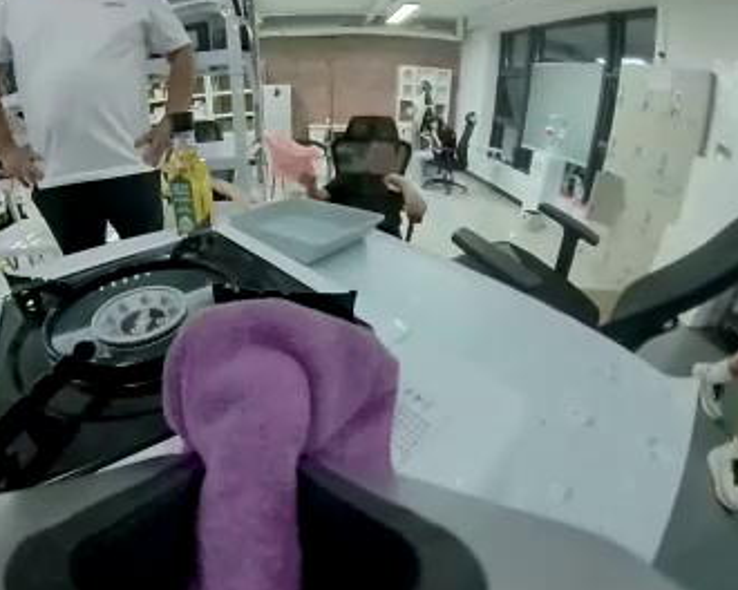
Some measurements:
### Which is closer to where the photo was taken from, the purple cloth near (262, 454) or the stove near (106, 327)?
purple cloth

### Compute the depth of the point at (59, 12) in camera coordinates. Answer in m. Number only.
0.454

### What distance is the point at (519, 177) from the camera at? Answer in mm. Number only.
4743

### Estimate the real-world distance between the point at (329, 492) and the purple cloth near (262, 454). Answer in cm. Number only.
1.9

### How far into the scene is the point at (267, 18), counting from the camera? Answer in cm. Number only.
452.1

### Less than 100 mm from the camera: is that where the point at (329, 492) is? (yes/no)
yes

